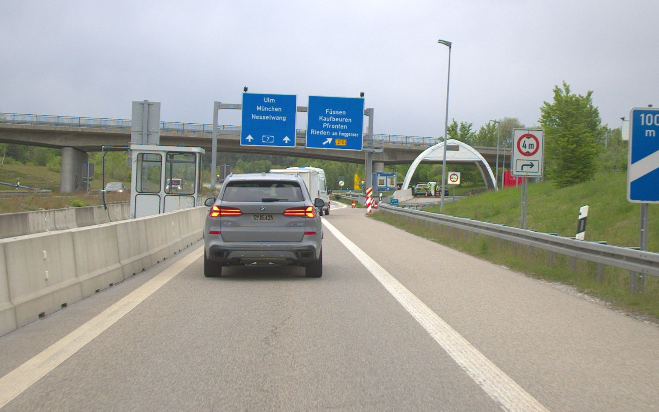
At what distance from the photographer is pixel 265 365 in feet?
35.8

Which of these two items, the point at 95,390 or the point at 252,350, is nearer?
the point at 95,390

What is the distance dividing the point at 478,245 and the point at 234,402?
2322cm

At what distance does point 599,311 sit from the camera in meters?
16.0

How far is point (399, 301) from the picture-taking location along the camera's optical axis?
56.2 ft

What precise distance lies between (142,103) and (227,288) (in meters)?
46.3

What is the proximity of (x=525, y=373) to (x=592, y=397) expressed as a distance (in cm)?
132

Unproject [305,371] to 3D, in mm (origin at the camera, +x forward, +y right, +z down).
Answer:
(10526, -194, 1363)

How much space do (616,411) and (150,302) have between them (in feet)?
28.5

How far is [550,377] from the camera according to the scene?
10.4m

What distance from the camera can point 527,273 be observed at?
22.9 meters

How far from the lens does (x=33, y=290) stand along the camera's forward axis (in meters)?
13.8

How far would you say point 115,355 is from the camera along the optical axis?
11432 millimetres

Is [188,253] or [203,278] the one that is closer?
[203,278]

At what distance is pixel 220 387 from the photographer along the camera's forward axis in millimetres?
9728

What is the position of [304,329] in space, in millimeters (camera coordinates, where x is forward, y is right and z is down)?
(13650, -264, 1314)

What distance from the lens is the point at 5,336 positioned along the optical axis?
1227 cm

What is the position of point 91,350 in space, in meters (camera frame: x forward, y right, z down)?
(11.75, -2.21, 1.33)

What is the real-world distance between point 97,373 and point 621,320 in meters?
7.04

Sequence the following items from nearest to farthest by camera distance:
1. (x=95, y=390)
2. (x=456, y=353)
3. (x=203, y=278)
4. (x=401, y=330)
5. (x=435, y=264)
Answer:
(x=95, y=390) → (x=456, y=353) → (x=401, y=330) → (x=203, y=278) → (x=435, y=264)

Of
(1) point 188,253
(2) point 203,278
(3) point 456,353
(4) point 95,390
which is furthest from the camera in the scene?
(1) point 188,253

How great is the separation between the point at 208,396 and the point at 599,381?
3.23m

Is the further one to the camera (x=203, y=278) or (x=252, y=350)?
(x=203, y=278)
